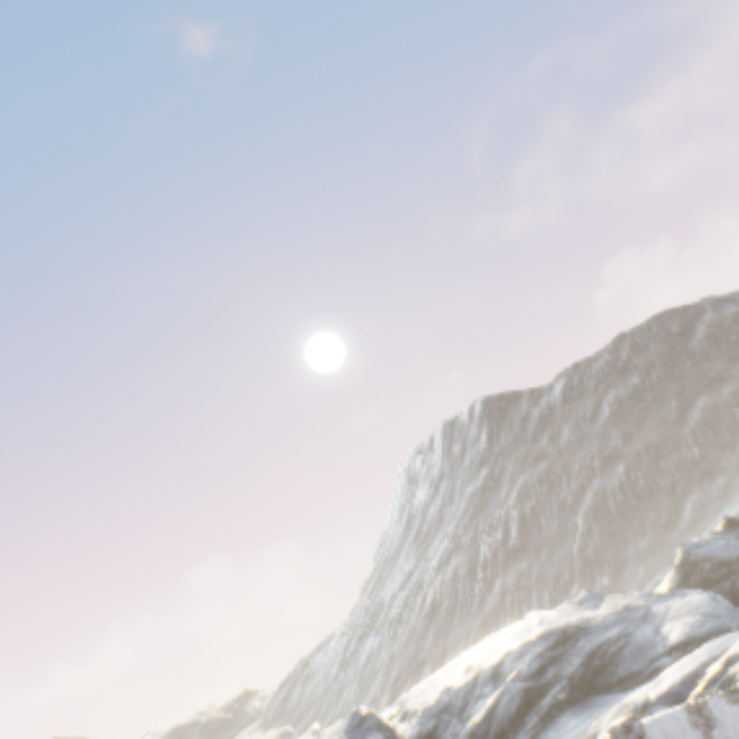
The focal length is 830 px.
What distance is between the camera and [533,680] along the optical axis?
105ft

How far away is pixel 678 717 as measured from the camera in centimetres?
2072

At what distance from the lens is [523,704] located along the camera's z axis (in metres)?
30.9

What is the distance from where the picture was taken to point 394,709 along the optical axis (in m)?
37.8

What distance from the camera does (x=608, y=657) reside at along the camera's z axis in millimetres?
32911

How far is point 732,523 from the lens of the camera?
4226 cm

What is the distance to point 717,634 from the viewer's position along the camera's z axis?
102 ft
